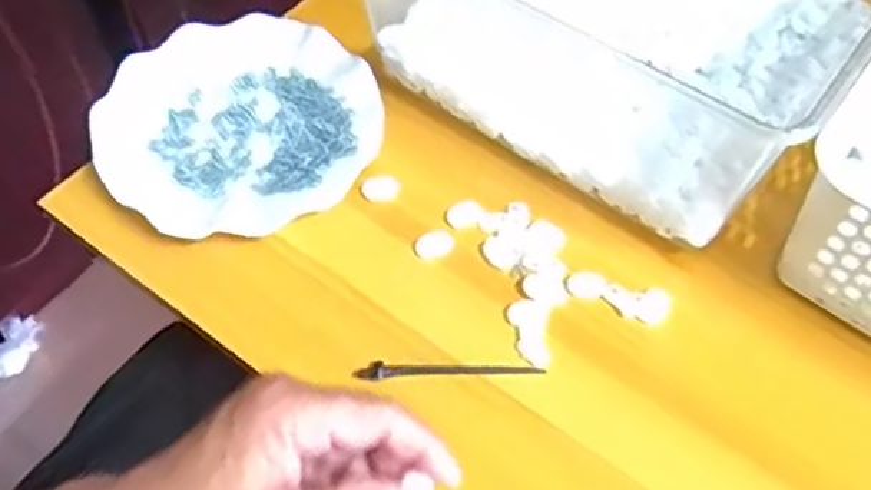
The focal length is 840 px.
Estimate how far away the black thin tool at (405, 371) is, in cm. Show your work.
Opposite edges: (354, 371), (546, 371)
Actual size across the view ≈ 10.9 cm
Apparent size = 546 - 354 = 192 px
Distance = focal length * actual size / apparent size = 840 * 10.9 / 192 = 47.7 cm
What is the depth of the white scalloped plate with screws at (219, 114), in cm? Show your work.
Opposite edges: (88, 125), (385, 125)
Actual size across the view ≈ 19.8 cm
Apparent size = 385 - 88 = 297 px
Distance = focal length * actual size / apparent size = 840 * 19.8 / 297 = 56.0 cm
